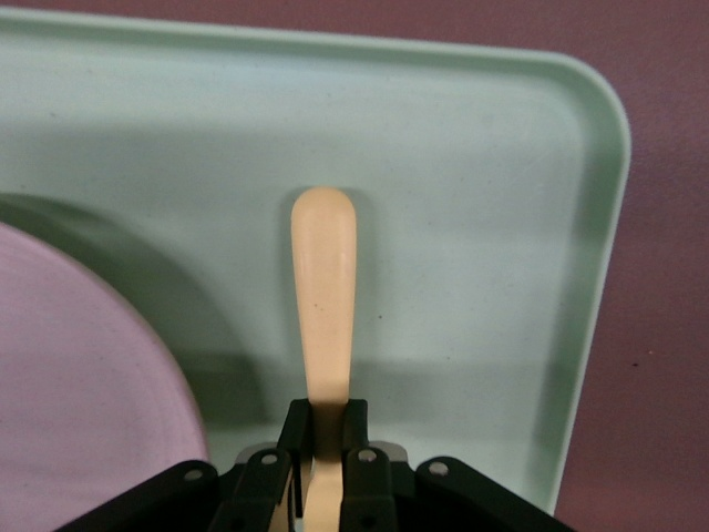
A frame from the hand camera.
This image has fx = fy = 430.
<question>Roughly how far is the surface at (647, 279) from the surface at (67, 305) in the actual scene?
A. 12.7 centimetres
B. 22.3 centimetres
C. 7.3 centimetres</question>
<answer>B.</answer>
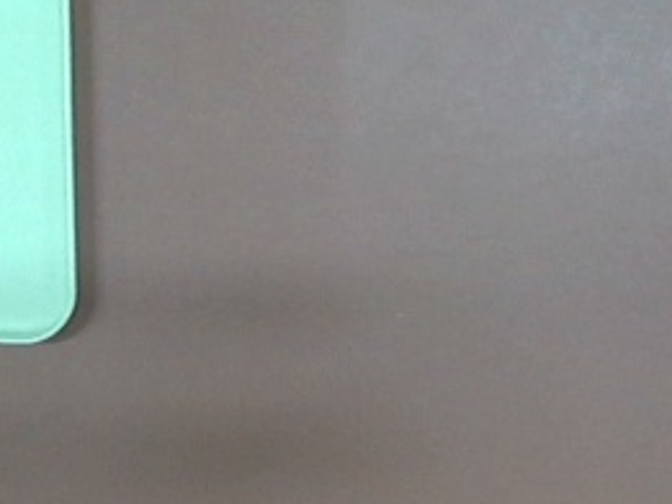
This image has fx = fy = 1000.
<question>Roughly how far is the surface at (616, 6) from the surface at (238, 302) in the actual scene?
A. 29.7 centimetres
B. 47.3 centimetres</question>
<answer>A.</answer>
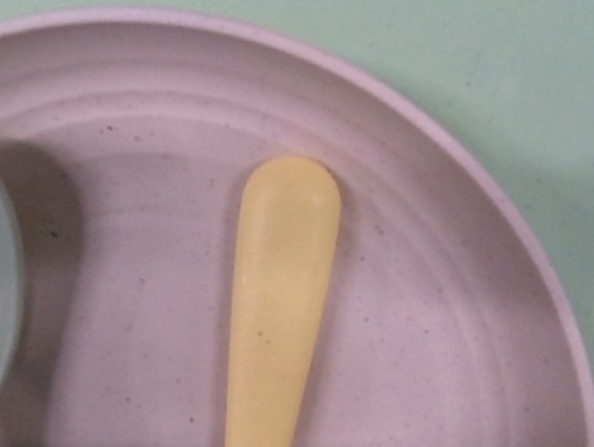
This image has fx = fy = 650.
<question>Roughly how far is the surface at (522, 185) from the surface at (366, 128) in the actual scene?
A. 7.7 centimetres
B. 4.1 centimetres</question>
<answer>B.</answer>
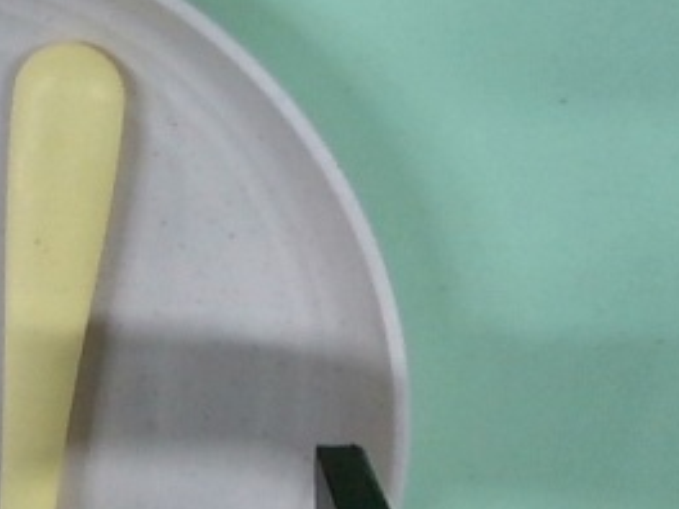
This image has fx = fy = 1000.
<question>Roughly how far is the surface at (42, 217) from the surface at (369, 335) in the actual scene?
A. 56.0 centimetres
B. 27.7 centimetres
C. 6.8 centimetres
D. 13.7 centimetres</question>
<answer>C.</answer>
